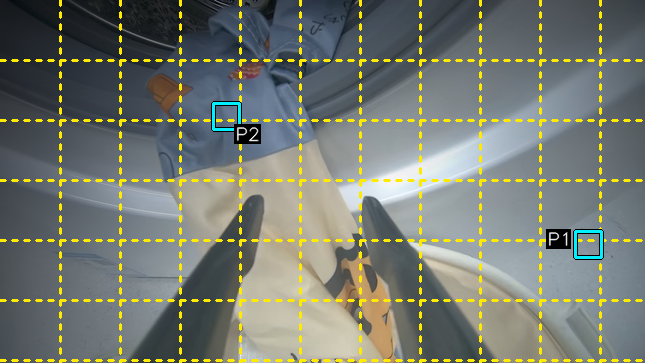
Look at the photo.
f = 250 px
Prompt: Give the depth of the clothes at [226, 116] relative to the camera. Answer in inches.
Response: 4.9 in

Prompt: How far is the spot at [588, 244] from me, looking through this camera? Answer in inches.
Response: 16.0 in

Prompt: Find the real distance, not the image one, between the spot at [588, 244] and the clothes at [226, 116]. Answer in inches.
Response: 24.0 in

